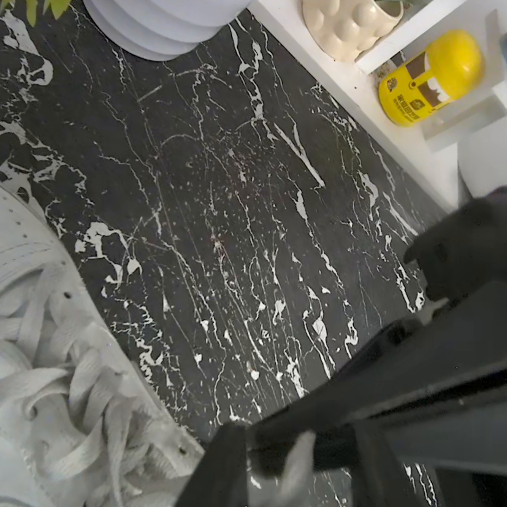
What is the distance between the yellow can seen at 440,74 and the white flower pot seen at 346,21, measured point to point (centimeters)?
Approximately 13 cm.

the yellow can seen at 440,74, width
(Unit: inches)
Just about 3 in.

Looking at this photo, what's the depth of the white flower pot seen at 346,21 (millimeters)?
I'd say 455 mm.

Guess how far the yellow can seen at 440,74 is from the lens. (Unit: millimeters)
485 mm or so.

